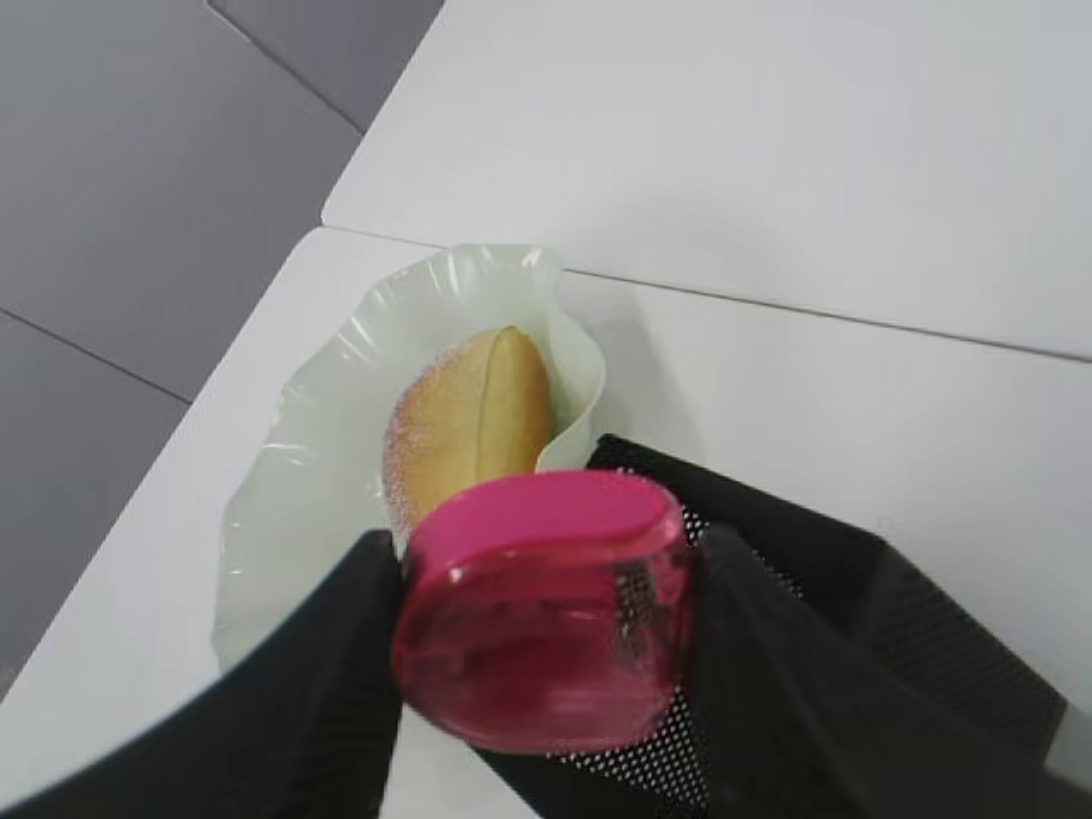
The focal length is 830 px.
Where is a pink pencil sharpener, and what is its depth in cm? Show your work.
Position in the image: (543, 611)
Endpoints: (401, 613), (688, 613)
Span in the image = 688 − 401 = 287 px
True span ≈ 3.6 cm
Distance = focal length × true span ÷ span in the image = 830 × 3.6 ÷ 287 = 10.4 cm
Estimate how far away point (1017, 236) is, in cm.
26.9
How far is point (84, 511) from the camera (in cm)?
109.5
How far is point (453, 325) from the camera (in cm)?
41.4
